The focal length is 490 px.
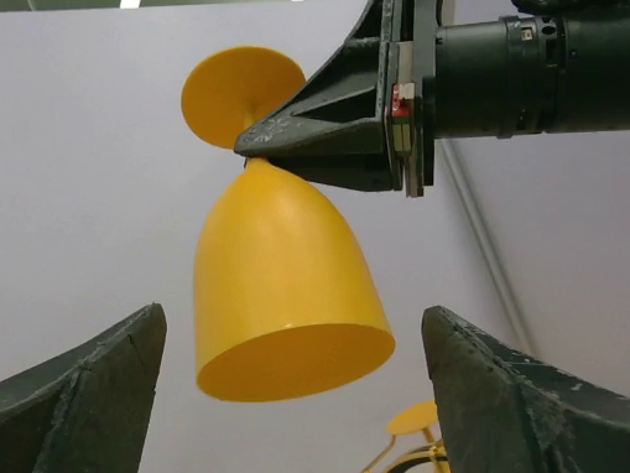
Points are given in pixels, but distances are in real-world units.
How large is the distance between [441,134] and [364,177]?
45mm

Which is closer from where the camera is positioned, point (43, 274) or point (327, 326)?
point (327, 326)

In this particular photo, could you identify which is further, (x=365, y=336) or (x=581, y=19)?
(x=581, y=19)

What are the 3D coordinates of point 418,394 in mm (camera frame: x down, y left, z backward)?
(280, -183, -853)

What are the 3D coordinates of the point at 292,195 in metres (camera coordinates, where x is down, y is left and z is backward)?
(-0.018, 0.010, -0.211)

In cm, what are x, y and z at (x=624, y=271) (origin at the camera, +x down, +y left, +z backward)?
(5.8, -50.0, -80.0)

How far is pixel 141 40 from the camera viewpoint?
77.4 cm

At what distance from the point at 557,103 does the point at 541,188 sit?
2.324 ft

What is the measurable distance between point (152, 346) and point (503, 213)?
3.007 feet

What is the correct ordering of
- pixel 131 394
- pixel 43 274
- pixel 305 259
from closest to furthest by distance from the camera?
pixel 131 394 < pixel 305 259 < pixel 43 274

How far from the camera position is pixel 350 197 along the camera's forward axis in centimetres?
88.4

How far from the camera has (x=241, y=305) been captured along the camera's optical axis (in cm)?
17.1

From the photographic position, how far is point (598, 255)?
82.7cm

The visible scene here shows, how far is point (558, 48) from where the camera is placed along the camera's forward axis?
0.228 metres

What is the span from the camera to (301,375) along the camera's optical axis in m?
0.199

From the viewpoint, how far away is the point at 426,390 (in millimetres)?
863

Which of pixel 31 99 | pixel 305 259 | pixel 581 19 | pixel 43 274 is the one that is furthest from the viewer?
pixel 31 99

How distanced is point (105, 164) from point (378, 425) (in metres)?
0.597

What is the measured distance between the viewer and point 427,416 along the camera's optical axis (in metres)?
0.495

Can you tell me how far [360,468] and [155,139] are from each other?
613 millimetres

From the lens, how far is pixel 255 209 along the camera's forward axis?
0.201 meters

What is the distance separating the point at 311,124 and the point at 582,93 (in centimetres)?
12.5

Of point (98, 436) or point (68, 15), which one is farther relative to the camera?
point (68, 15)
